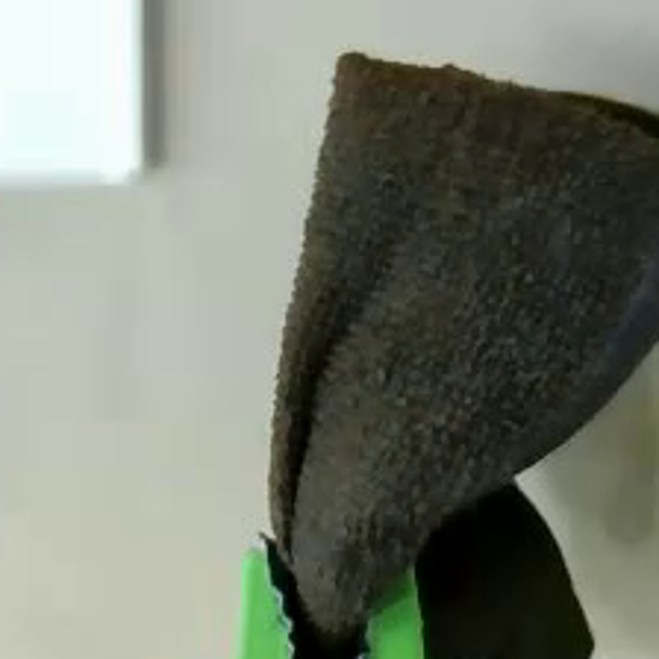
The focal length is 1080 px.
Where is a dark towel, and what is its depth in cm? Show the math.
Pixel: (507, 236)
Edge pixels: (402, 573), (554, 93)
Apparent size = √((554 - 402)² + (573 - 93)²) = 503 px
Physical size ≈ 6.1 cm
Depth = focal length · physical size / apparent size = 1080 · 6.1 / 503 = 13.1 cm
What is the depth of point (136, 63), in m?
0.342
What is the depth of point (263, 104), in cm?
32.3
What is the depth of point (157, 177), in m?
0.360
